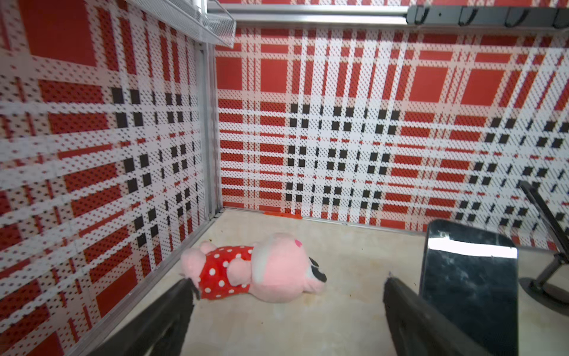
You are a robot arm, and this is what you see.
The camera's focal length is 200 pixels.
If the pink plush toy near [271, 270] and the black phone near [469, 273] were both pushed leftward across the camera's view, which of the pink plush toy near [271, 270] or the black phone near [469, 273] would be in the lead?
the pink plush toy
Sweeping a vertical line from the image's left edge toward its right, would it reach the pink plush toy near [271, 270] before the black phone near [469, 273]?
yes
